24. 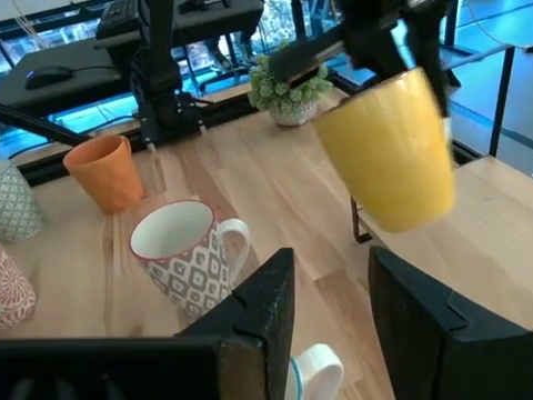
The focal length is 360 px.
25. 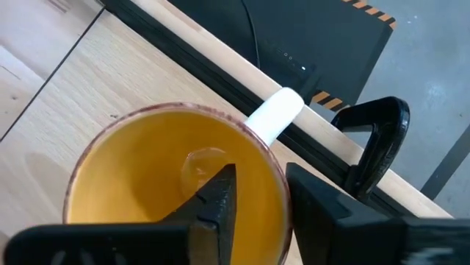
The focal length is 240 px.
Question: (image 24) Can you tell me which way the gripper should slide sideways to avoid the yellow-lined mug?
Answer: left

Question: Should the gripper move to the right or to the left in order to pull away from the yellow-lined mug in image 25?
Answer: right

